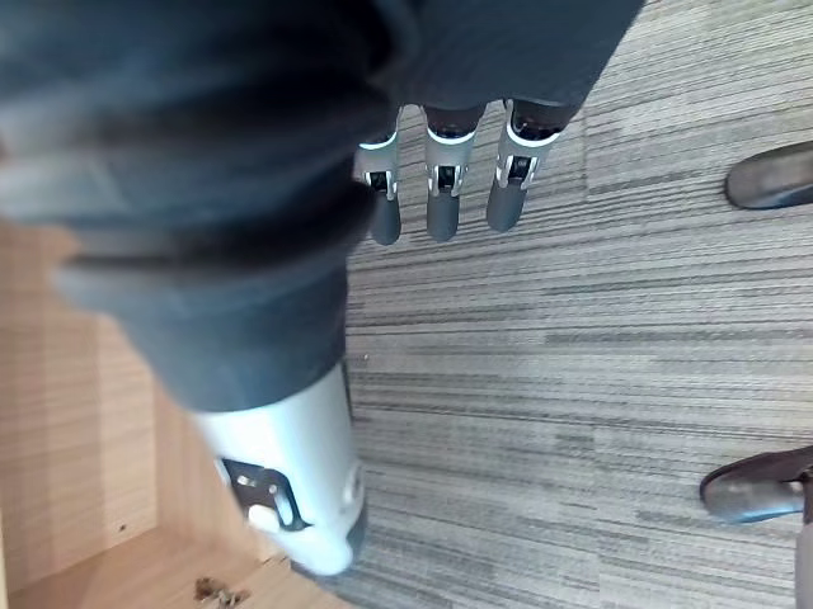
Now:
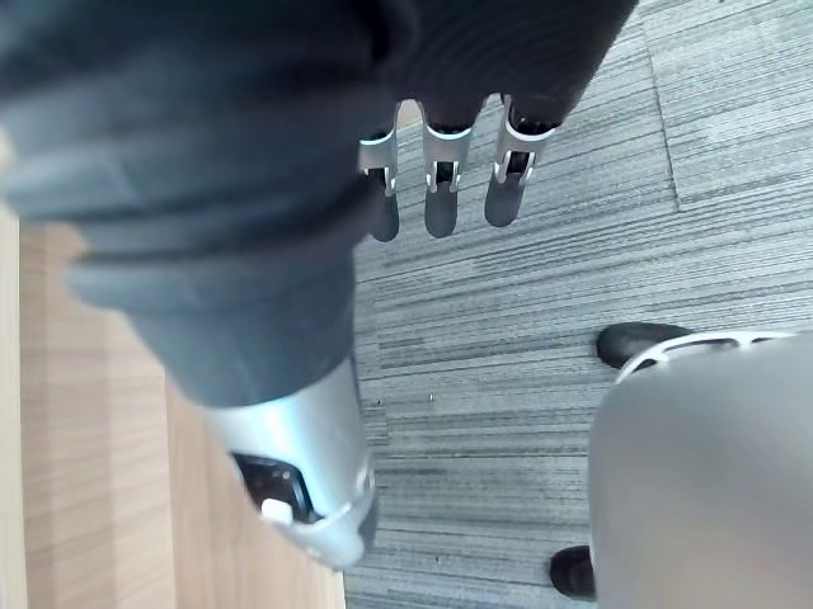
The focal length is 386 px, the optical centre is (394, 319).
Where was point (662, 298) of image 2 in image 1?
[561, 283]
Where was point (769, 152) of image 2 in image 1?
[676, 148]
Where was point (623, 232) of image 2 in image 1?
[536, 218]
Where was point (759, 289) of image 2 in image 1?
[644, 282]
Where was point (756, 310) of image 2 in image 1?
[639, 300]
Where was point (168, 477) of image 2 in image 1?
[152, 407]
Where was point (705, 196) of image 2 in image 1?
[611, 188]
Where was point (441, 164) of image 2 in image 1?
on the gripper
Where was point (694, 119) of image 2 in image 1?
[613, 110]
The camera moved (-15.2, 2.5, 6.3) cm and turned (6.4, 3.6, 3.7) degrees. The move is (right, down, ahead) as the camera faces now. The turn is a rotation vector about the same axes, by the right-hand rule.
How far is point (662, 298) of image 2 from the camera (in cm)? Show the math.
In image 1: (561, 283)
Lens distortion: small
Without the rotation = (561, 283) rotated by (-6.4, -3.6, -3.7) degrees = (531, 317)
Disparity in x = 531 - 662 = -131 px
Pixels from centre = 531 - 394 = 137 px
Depth = (focal length × move right - pixels from centre × move ahead) / disparity = (386 × (-15.2) - 137 × 6.3) / (-131) = (-5867.2 - 863.1) / (-131) = -6730.3 / (-131) = 51.4 cm
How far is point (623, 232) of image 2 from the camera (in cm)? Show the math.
In image 1: (536, 218)
Lens distortion: small
Without the rotation = (536, 218) rotated by (-6.4, -3.6, -3.7) degrees = (501, 257)
Disparity in x = 501 - 623 = -122 px
Pixels from centre = 501 - 394 = 107 px
Depth = (focal length × move right - pixels from centre × move ahead) / disparity = (386 × (-15.2) - 107 × 6.3) / (-122) = (-5867.2 - 674.1) / (-122) = -6541.3 / (-122) = 53.6 cm
